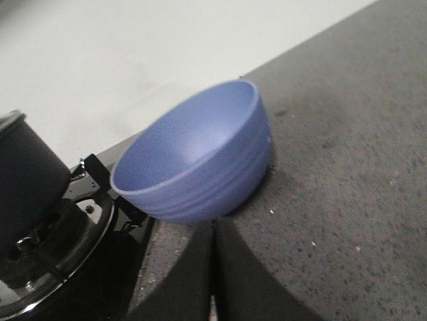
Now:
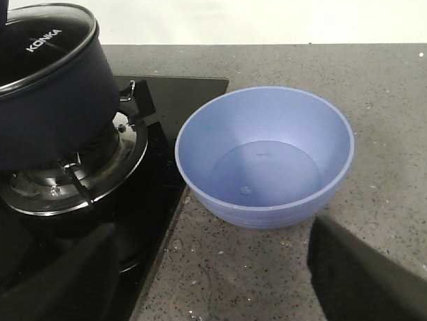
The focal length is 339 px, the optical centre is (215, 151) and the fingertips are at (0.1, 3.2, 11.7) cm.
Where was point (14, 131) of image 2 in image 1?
out of view
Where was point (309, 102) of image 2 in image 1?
[222, 91]
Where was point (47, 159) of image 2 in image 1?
out of view
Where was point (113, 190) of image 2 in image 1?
[85, 260]
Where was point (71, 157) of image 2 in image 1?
[26, 234]
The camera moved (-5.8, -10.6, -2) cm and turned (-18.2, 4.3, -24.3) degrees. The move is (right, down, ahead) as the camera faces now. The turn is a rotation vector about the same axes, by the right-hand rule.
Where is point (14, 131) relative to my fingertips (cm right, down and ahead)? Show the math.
In image 1: out of view, so can't triangulate
Depth by eye ≈ 27.9 cm
Right of the camera ≈ -16.3 cm
Down from the camera ≈ -1.6 cm
From the fingertips = (right, down, depth) − fingertips = (-16.3, -1.6, 27.9) − (0.1, 3.2, 11.7) = (-16.4, -4.8, 16.2) cm
Between the fingers? no
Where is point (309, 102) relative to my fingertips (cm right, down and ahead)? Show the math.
In image 1: (222, 91)
Lens distortion: small
Without the rotation = (222, 91) rotated by (18.2, -4.3, 24.3) degrees = (248, -23)
Disparity in y = -23 − 102 = -125 px
Pixels from centre = -23 − 151 = -174 px
Depth = (focal length × move down − pixels from centre × move ahead) ÷ disparity = (339 × (-10.6) − (-174) × (-2)) ÷ (-125) = (-3593.4 − 348) ÷ (-125) = -3941.4 ÷ (-125) = 31.5 cm
Right of the camera = (x − centre x) × depth ÷ focal length = (309 − 215) × 31.5 ÷ 339 = 8.7 cm
Down from the camera = (y − centre y) × depth ÷ focal length = (102 − 151) × 31.5 ÷ 339 = -4.6 cm
From the fingertips = (right, down, depth) − fingertips = (8.7, -4.6, 31.5) − (0.1, 3.2, 11.7) = (8.6, -7.8, 19.8) cm
Between the fingers? no
